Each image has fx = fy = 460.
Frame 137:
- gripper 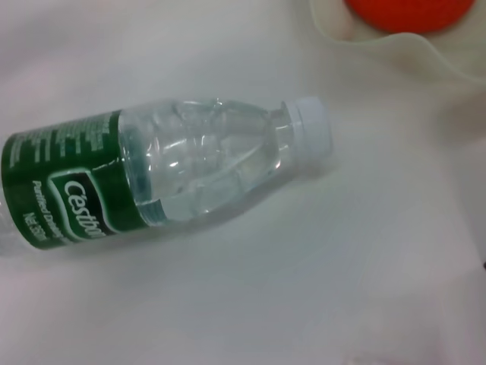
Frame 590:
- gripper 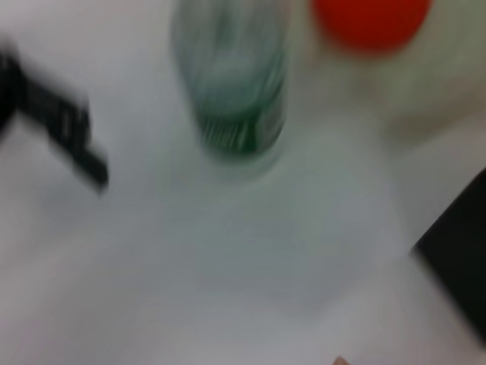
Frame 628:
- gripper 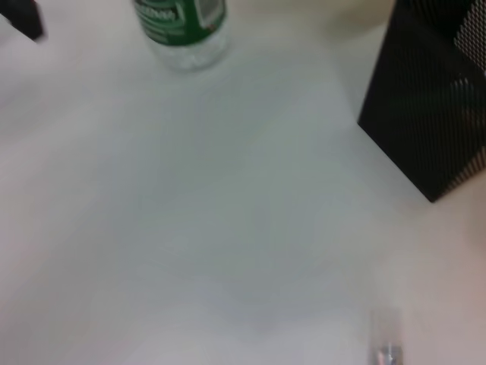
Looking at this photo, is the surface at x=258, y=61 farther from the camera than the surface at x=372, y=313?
Yes.
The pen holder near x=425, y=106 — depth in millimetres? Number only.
235
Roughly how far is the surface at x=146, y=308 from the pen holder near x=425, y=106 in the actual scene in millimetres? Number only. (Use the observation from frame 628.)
189
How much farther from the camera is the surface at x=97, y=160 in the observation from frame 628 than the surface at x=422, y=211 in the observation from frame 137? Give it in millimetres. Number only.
74
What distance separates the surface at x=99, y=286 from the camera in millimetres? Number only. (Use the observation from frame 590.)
316
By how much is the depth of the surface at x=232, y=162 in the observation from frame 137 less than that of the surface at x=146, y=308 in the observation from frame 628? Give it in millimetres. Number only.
50
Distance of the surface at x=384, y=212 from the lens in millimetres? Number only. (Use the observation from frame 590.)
322
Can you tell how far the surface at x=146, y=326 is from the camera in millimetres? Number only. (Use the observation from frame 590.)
303
